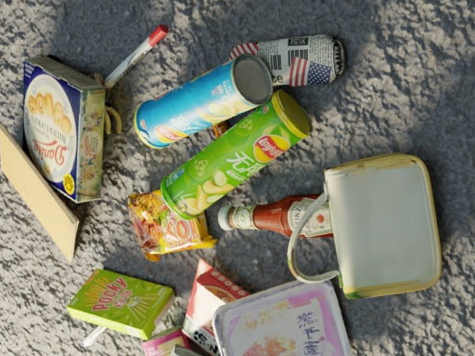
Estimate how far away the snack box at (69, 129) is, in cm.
127.9
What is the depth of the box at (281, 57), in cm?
108.0
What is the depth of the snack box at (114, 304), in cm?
128.4
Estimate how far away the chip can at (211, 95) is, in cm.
111.1
